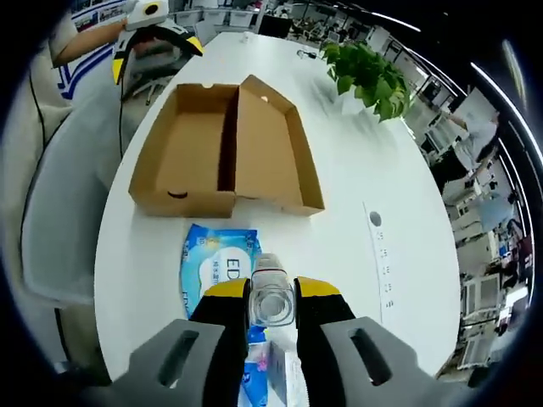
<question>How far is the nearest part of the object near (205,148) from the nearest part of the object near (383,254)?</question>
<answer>14.5 cm</answer>
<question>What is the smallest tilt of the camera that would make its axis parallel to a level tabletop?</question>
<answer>61°</answer>
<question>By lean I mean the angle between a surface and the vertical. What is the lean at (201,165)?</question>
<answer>90°</answer>
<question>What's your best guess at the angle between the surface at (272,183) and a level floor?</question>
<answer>30°</answer>
